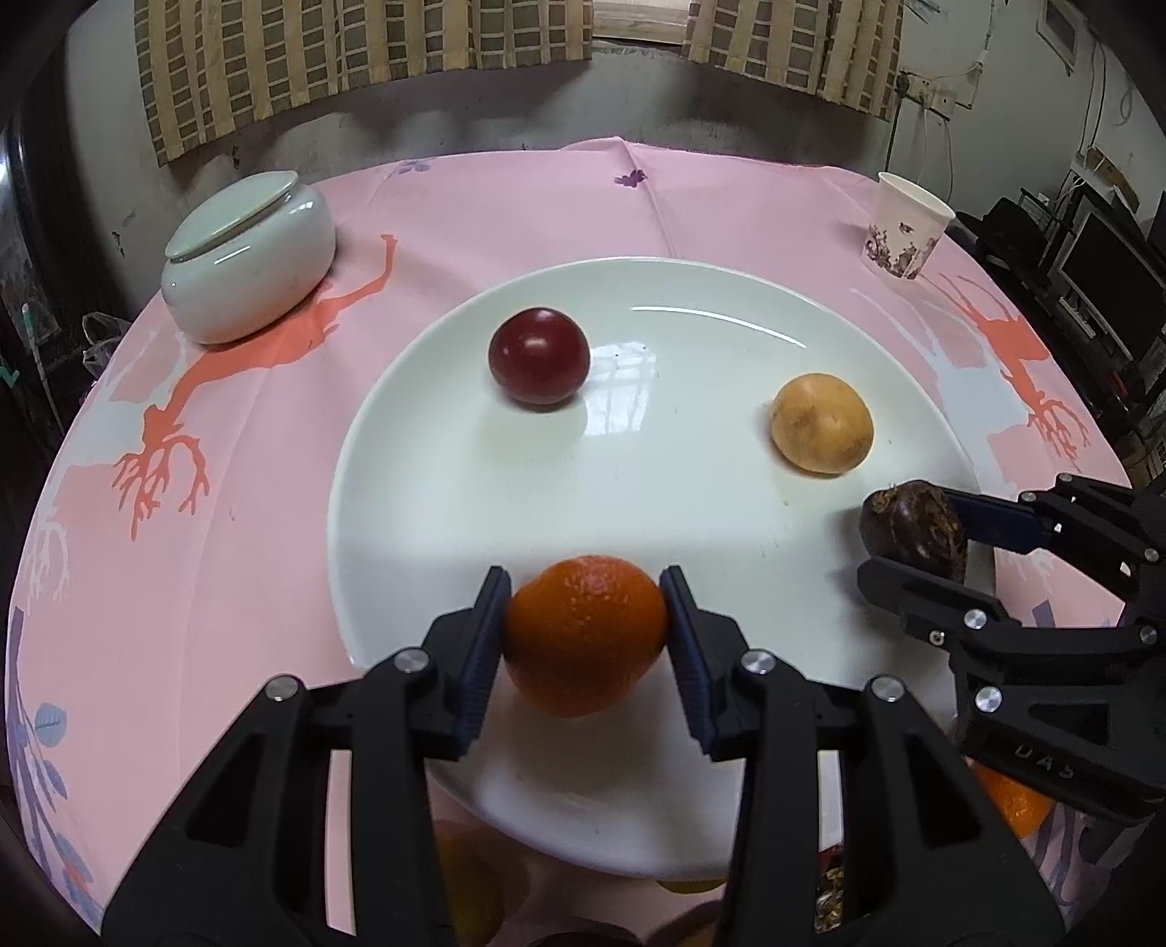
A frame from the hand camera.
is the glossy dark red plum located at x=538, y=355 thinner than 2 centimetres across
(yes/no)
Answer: No
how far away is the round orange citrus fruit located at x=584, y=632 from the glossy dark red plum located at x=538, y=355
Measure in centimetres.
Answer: Estimated: 10.9 centimetres.
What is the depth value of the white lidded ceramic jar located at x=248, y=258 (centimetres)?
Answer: About 19.0 centimetres from the camera.
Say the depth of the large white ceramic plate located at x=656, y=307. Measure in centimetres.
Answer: The depth is 21.6 centimetres.
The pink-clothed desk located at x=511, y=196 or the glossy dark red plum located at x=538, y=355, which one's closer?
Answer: Closer: the glossy dark red plum
